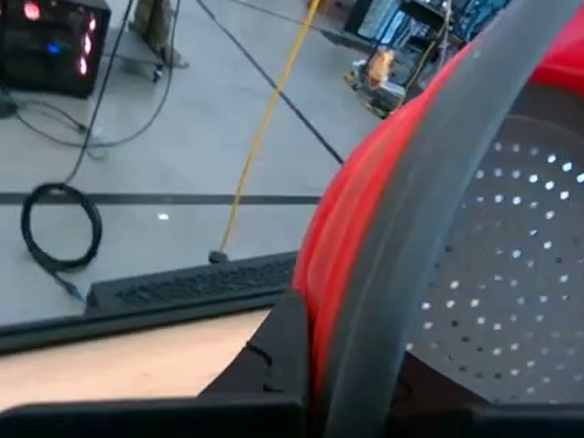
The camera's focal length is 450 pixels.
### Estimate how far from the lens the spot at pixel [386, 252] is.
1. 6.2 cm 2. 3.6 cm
1. 6.2 cm

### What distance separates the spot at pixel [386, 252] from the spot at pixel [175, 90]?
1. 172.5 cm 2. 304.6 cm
2. 304.6 cm

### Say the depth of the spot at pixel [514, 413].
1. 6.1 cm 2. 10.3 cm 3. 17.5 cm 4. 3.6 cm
4. 3.6 cm

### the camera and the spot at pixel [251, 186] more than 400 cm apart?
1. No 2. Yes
1. No

